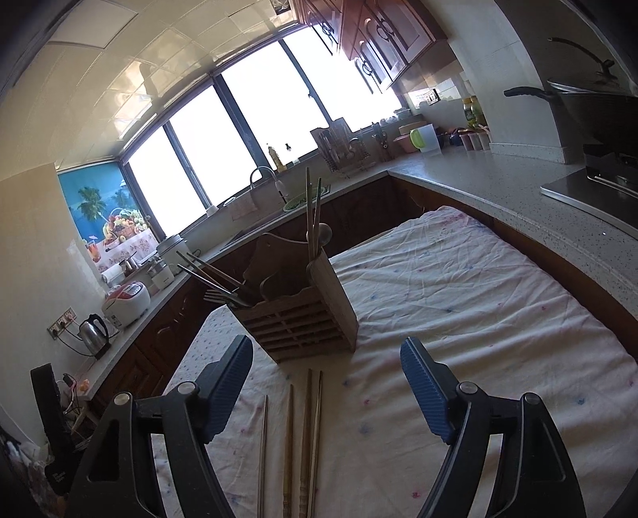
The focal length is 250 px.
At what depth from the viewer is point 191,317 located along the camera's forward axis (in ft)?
4.515

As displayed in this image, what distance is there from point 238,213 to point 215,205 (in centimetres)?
38.9

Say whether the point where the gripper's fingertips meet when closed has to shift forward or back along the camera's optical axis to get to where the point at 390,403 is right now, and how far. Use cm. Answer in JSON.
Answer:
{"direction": "forward", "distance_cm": 10.3}

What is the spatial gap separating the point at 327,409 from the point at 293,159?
1896 mm

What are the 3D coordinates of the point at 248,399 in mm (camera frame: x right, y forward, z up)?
(-117, 330, -193)

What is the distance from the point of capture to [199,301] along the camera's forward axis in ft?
4.943

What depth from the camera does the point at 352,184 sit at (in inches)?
50.08

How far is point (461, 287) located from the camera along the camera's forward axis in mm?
322

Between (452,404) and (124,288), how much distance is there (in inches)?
61.76

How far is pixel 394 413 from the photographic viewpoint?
21.8cm

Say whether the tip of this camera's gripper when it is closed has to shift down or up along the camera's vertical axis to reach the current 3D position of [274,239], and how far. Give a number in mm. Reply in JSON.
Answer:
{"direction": "up", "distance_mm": 84}

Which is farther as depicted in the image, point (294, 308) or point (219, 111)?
point (219, 111)

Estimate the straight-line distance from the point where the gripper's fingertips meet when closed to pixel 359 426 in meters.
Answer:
0.160

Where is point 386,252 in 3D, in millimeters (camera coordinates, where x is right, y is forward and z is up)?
(137, 531, 48)

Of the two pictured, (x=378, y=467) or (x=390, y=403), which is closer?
(x=378, y=467)

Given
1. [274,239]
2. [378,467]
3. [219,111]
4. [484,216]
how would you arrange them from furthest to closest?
[219,111], [484,216], [274,239], [378,467]

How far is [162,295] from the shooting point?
1.332 meters

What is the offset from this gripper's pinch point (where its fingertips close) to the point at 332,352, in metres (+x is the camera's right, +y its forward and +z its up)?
(0.011, 0.217, -0.078)

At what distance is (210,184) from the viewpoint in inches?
78.16

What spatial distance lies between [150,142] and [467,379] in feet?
9.261

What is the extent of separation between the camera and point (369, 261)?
0.519 metres

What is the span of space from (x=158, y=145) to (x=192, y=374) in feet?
7.830

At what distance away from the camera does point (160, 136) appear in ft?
5.666

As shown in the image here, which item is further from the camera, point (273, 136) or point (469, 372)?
point (273, 136)

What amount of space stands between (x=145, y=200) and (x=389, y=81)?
8.055ft

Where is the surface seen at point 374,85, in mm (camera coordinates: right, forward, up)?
(347, 1315, 1311)

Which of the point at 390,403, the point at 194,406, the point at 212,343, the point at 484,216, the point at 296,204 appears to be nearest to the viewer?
the point at 194,406
